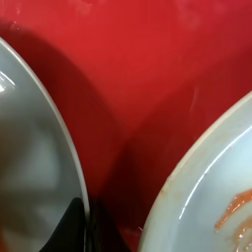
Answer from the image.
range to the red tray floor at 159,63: 9.2 centimeters
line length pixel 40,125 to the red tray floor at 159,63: 5.5 centimeters
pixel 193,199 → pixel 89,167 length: 4.3 centimeters
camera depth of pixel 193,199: 9.3 centimeters
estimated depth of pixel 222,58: 9.0 centimeters
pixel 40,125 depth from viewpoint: 9.4 centimeters
